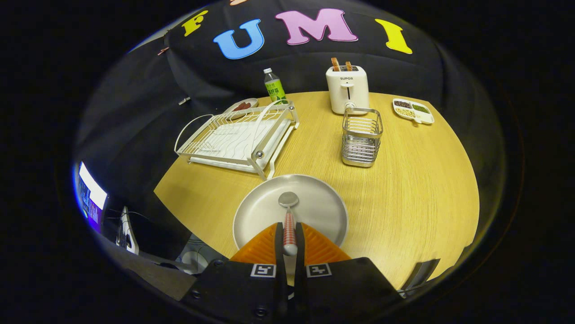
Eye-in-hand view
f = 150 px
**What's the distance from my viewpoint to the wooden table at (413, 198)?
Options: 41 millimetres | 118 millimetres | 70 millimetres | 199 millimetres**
199 millimetres

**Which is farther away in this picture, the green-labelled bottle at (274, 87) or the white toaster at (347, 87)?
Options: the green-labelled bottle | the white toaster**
the green-labelled bottle

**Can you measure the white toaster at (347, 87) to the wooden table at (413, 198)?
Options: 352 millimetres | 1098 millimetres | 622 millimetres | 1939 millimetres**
352 millimetres

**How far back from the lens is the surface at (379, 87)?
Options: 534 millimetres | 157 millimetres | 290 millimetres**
534 millimetres

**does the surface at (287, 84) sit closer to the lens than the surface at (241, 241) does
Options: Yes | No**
No

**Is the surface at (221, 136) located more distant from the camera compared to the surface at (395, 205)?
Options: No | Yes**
Yes

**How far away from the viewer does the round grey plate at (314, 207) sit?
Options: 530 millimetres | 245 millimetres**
245 millimetres

